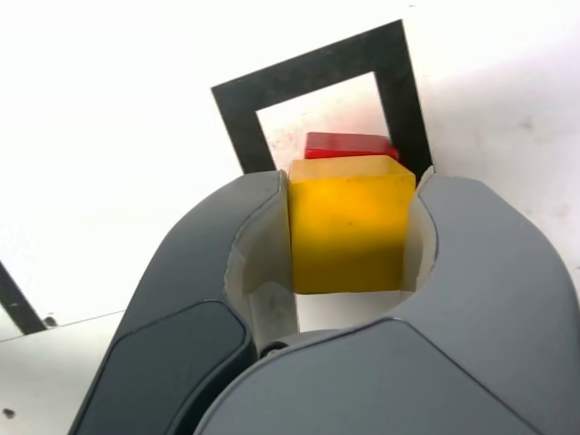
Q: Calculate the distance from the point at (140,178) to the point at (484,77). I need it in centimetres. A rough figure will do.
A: Close to 19 cm.
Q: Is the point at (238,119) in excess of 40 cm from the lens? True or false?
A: false
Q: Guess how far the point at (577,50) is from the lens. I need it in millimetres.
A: The camera is 181 mm from the point at (577,50).
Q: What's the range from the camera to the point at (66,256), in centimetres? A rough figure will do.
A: Somewhere near 24 cm.
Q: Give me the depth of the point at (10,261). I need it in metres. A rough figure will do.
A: Maybe 0.25 m.
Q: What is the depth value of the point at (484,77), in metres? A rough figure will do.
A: I'd say 0.19 m.
